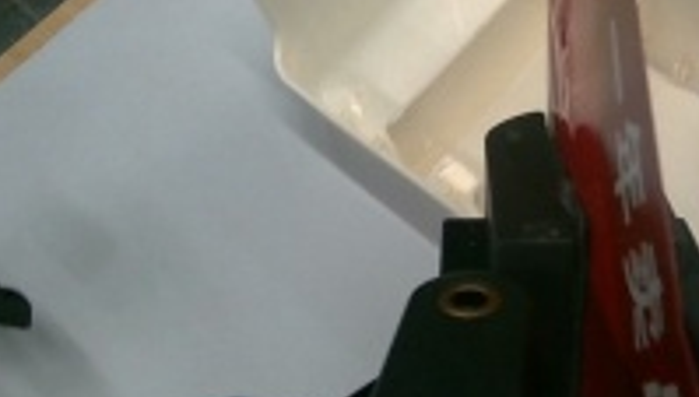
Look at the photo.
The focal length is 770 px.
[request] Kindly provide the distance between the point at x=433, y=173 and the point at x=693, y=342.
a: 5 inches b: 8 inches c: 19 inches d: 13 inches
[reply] d
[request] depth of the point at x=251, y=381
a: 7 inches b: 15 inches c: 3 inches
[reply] b
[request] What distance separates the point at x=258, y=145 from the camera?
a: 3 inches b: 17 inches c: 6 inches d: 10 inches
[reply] b
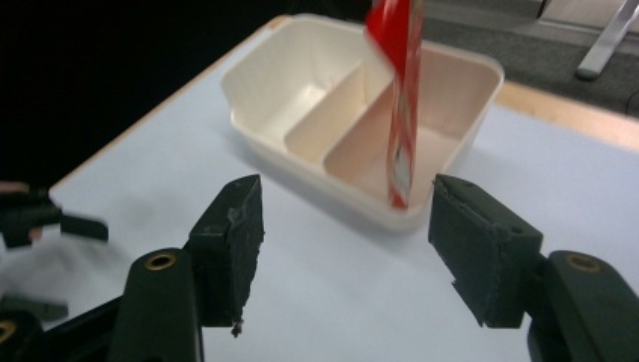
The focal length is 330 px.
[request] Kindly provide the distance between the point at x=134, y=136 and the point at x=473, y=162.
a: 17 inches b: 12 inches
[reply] a
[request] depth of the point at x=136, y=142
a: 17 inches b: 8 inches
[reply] a
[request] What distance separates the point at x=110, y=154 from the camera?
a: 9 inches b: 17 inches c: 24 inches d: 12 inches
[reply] b
